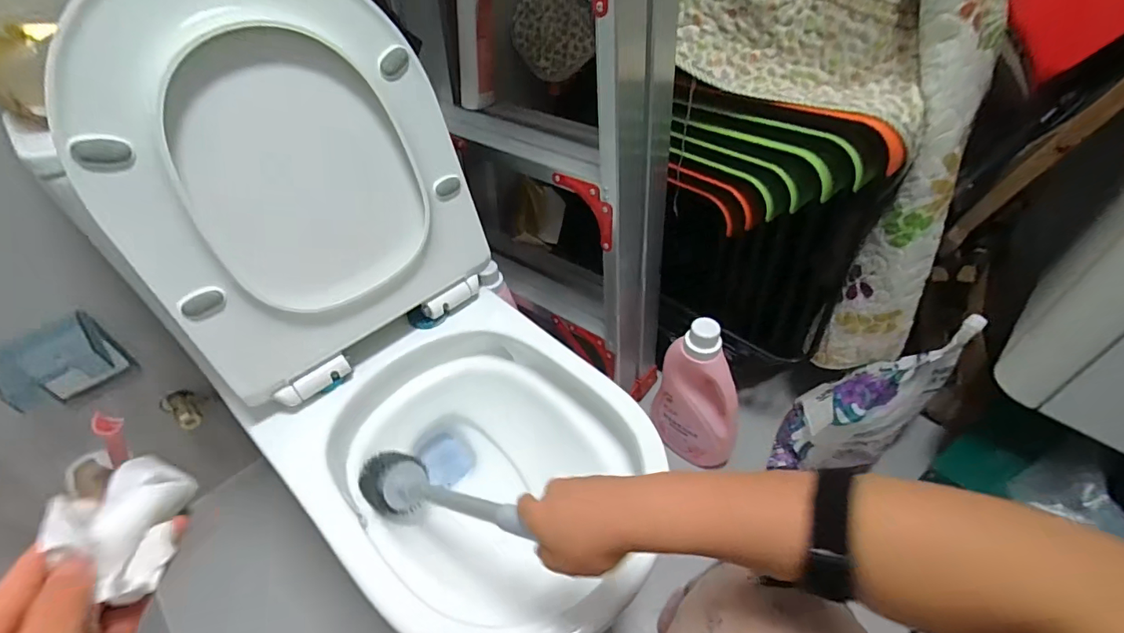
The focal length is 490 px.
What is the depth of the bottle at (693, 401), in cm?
86.9
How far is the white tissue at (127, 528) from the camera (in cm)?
26.3
